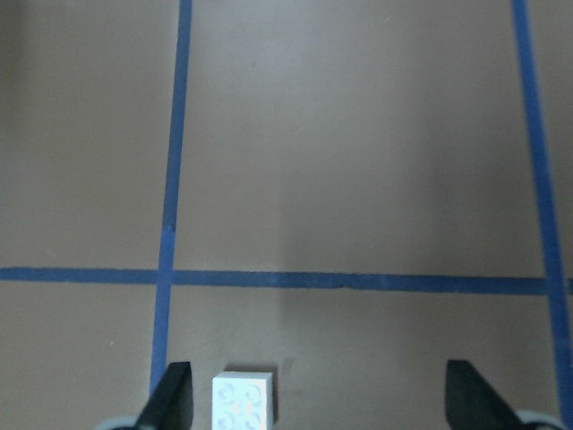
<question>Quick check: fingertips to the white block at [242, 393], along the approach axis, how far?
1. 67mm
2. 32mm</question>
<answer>1.</answer>
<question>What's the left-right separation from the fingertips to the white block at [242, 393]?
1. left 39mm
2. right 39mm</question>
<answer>1.</answer>
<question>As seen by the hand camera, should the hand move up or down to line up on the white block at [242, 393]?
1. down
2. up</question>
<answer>1.</answer>
